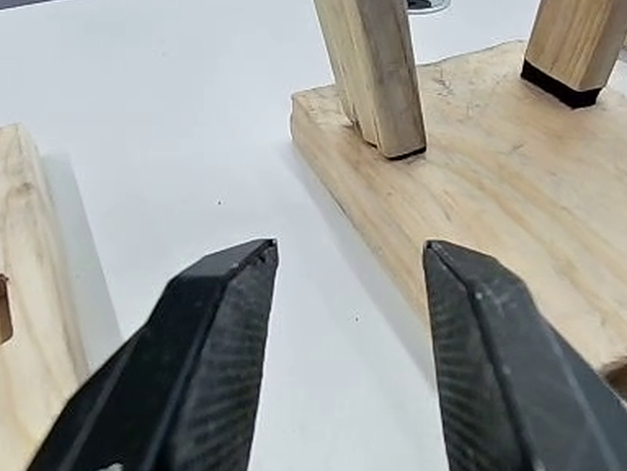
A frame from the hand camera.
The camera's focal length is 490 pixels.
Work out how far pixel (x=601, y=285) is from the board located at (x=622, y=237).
2.4 cm
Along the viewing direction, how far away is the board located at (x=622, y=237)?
14.9 cm
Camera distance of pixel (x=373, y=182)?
17.7 cm
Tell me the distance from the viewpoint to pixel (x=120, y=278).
18.6 cm
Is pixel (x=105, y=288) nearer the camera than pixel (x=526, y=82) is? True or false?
true
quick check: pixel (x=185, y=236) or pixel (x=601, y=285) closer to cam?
pixel (x=601, y=285)
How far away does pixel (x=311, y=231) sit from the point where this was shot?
19.8 cm
